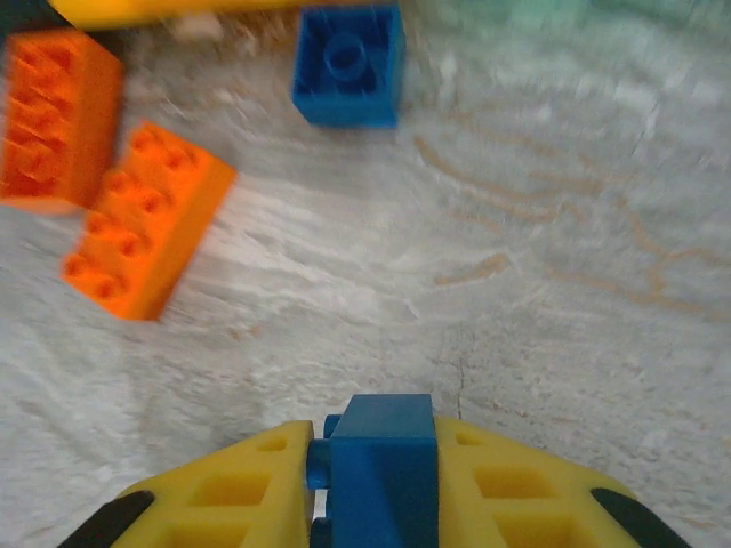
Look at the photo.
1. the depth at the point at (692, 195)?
131 mm
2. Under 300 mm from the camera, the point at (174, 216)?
yep
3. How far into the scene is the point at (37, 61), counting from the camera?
169 mm
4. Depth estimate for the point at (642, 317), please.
130 mm
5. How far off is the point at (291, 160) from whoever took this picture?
162 mm
